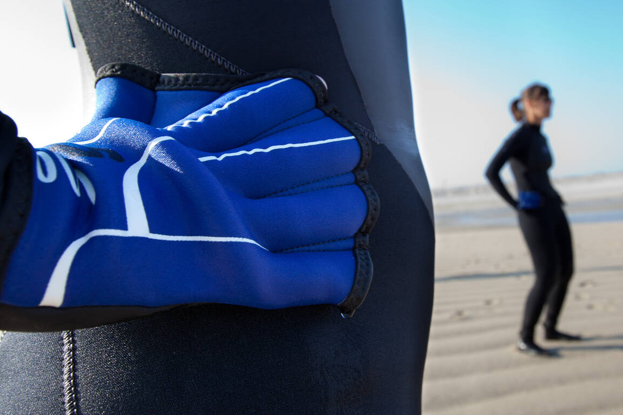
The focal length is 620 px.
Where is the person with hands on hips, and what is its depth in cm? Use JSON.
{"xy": [537, 217], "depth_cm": 376.0}
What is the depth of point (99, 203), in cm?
89.0
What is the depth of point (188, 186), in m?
0.954
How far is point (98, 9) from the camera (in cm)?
120.4
